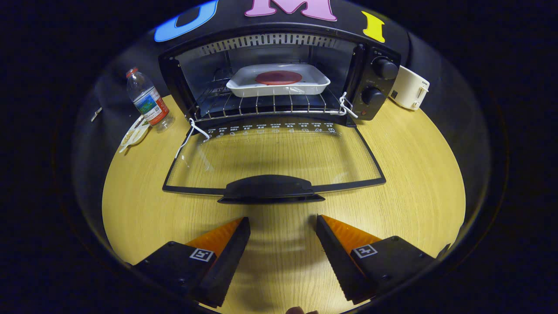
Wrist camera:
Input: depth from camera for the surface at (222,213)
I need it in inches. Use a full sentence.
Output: From where the picture was taken, the surface at (222,213) is about 5.9 inches away.
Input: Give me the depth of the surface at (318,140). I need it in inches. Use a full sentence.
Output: The depth at the surface at (318,140) is 8.3 inches.
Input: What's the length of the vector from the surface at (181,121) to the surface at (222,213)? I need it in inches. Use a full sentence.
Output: The vector from the surface at (181,121) to the surface at (222,213) has a length of 11.3 inches.
